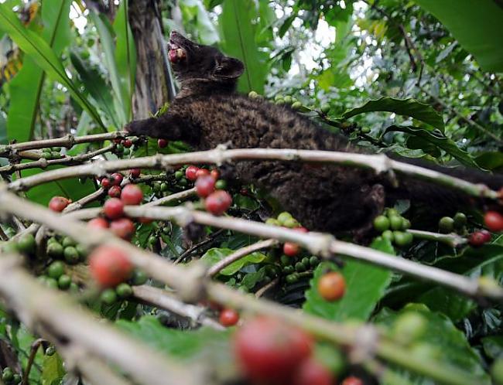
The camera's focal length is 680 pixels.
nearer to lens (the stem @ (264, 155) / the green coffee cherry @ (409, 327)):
The green coffee cherry
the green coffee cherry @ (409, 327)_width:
0.012 meters
